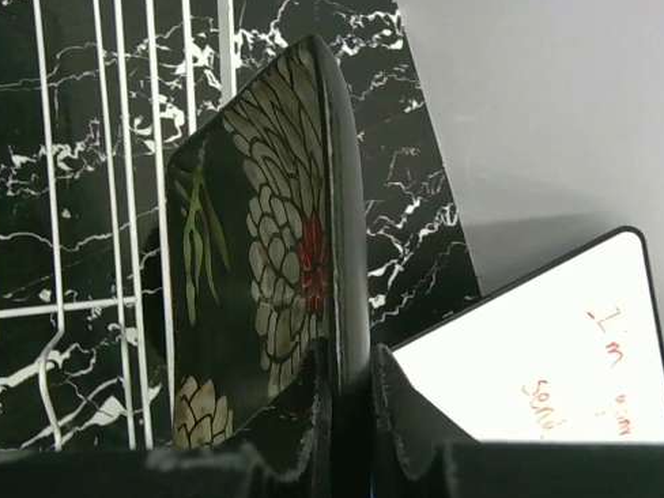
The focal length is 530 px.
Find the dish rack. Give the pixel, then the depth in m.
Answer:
(49, 154), 0.318 m

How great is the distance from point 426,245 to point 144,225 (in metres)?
0.33

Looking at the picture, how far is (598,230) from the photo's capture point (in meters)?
0.54

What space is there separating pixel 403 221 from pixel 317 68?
43.0cm

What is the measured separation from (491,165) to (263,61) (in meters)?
0.28

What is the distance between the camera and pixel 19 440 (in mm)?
293

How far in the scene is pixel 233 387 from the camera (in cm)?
20.2

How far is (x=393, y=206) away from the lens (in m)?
0.55

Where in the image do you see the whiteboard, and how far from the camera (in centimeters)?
(559, 359), 50.2 centimeters

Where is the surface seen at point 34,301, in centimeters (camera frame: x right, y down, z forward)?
(-16.7, 3.0, 30.5)

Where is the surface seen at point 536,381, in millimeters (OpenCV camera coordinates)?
(199, 129, 501)

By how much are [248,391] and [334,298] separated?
88 millimetres

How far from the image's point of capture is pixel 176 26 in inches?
15.16

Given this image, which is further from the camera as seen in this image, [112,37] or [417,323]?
[417,323]

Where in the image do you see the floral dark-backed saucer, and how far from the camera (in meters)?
[267, 236], 0.175 meters

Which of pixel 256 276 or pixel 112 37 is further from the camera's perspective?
pixel 112 37

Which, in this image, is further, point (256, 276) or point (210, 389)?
point (210, 389)

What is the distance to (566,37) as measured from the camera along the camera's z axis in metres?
0.49

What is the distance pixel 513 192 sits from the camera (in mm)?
587

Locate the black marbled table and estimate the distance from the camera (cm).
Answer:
(396,154), 55.9 cm

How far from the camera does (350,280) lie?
0.392 ft
